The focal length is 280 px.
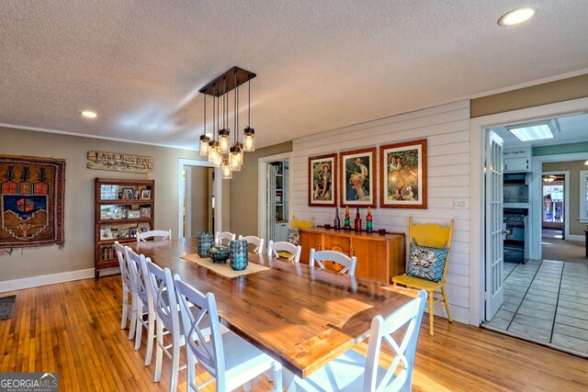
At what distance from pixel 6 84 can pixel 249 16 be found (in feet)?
8.42

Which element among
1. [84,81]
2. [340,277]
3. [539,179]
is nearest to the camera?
[340,277]

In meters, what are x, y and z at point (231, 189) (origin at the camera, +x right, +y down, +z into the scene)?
(-1.48, -0.15, 6.48)

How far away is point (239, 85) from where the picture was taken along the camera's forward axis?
2604mm

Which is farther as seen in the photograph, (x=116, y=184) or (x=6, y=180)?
(x=116, y=184)

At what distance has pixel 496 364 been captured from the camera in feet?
7.37

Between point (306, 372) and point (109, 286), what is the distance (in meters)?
4.44

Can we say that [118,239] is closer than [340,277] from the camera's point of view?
No

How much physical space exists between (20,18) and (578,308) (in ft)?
18.9

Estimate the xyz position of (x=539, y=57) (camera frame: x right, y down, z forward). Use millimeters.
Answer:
(1897, -1071, 2129)

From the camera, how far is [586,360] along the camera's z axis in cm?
227

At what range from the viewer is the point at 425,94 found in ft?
9.36

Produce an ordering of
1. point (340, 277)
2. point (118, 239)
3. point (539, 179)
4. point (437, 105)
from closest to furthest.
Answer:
point (340, 277)
point (437, 105)
point (118, 239)
point (539, 179)

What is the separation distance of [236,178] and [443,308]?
15.4 ft

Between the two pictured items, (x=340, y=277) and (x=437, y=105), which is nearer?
(x=340, y=277)

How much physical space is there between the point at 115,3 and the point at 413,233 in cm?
335

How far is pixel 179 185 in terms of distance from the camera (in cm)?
573

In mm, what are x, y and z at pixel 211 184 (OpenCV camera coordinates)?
(-2263, -329, 7590)

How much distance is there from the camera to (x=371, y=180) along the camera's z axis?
382 centimetres

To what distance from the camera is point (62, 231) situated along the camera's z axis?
4.46 meters

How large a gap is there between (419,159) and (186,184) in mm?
5843

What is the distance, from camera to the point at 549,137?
5.02 metres

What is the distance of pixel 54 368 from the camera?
2.22 meters
